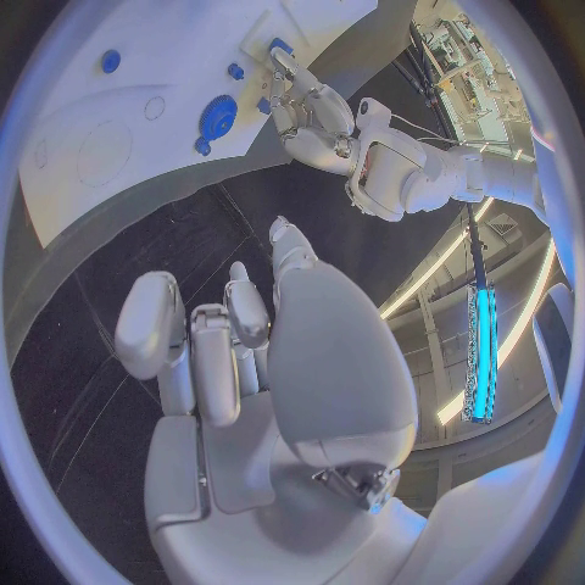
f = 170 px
1. At what distance from the camera does the surface at x=182, y=179 appear (millimeters)?
Roughly 227 mm
2. How much distance separates the camera from the surface at x=425, y=375 (millimeters)?
Roughly 1943 mm
3. please estimate depth for the surface at x=179, y=260
I need it in millimeters.
Roughly 664 mm
4. Find the real distance, not the image one, between the surface at x=425, y=375 and the surface at x=182, y=179. I need it in millimeters.
Roughly 3201 mm
5. Pick the farther one: the surface at x=230, y=122 or the surface at x=254, y=190.
The surface at x=254, y=190
6. Find the depth of the surface at x=354, y=272. I need it in millimeters.
Roughly 1079 mm
